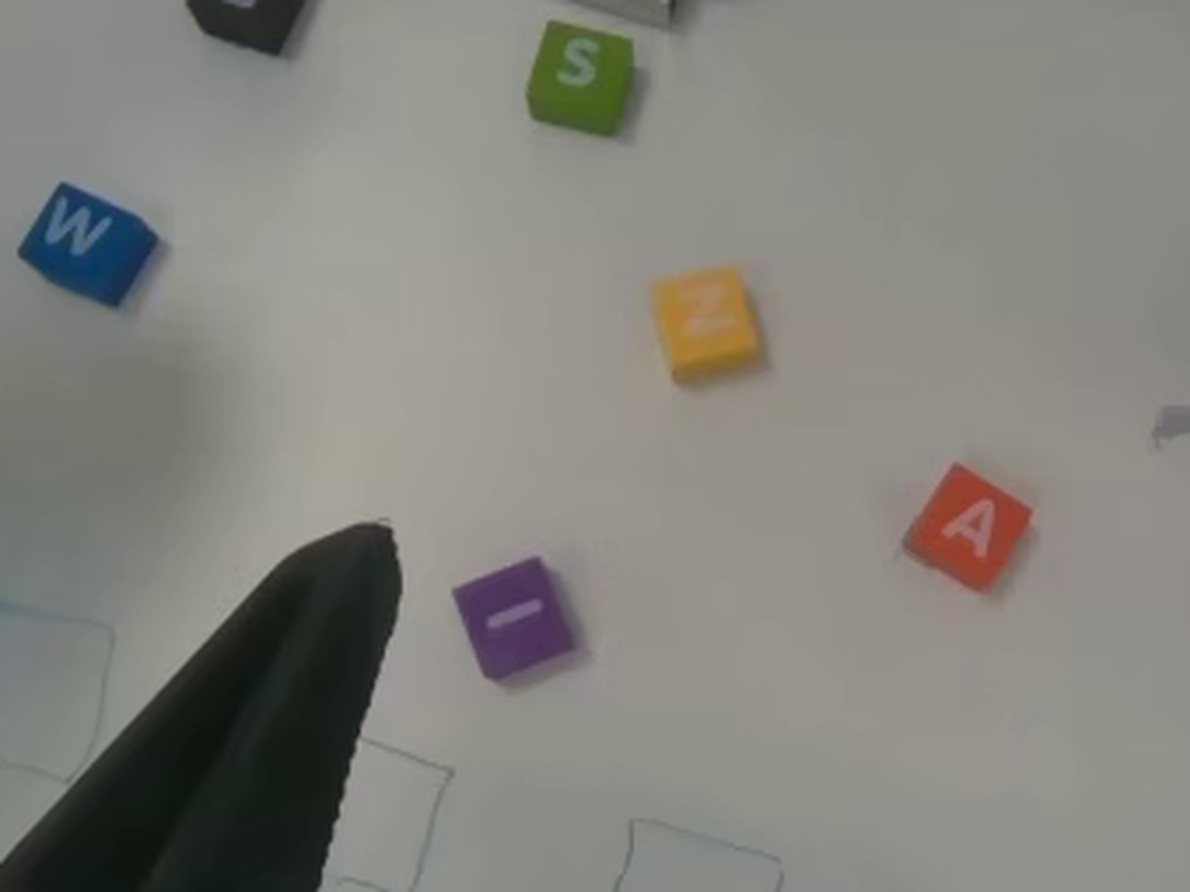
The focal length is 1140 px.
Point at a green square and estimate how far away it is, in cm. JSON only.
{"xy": [582, 68], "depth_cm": 38.2}
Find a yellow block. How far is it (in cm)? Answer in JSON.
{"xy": [708, 327], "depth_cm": 37.0}
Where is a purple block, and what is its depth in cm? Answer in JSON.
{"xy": [512, 610], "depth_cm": 35.4}
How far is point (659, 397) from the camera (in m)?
0.38
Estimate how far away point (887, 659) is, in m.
0.37
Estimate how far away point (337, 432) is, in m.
0.38
